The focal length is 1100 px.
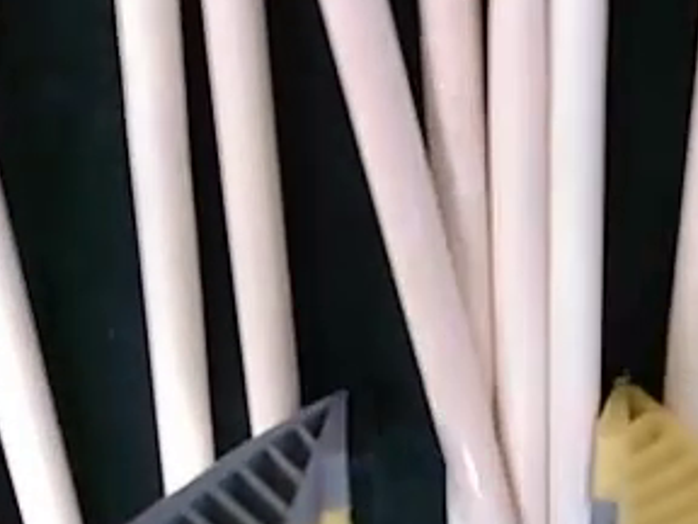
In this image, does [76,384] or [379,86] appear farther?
[76,384]

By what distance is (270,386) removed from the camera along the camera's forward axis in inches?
4.65

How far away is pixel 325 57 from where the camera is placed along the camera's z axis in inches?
4.20

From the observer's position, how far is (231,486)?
0.109m

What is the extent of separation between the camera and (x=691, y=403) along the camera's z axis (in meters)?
0.116

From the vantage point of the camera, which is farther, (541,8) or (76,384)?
(76,384)

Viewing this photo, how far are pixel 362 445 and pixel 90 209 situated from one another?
0.039 metres

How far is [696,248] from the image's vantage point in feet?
0.355

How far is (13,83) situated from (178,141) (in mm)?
17

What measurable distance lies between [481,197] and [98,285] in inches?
1.63

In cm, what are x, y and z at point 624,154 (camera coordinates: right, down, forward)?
(2.7, -1.1, 10.8)

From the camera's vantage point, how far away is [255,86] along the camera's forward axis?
106 millimetres

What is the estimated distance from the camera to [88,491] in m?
0.129

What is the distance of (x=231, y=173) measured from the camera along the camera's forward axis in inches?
4.30

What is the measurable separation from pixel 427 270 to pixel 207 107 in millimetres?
27

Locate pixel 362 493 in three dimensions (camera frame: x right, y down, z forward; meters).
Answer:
(0.002, 0.026, 0.126)

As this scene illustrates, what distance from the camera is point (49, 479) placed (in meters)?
0.125

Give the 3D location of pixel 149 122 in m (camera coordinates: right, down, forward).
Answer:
(-0.019, -0.013, 0.108)

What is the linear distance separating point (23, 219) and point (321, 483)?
1.61 inches
